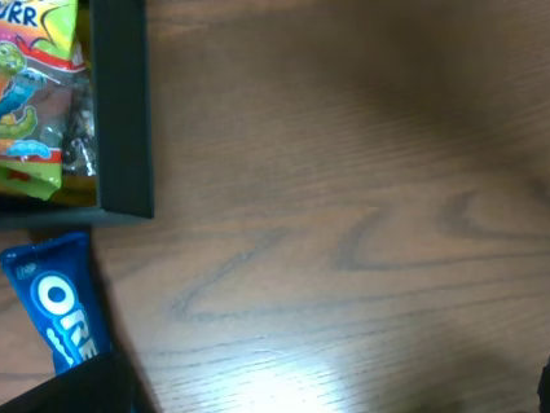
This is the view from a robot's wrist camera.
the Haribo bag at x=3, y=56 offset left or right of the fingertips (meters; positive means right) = -0.20
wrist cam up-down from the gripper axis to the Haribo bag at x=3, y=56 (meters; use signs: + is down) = -0.06
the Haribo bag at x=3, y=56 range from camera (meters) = 0.25
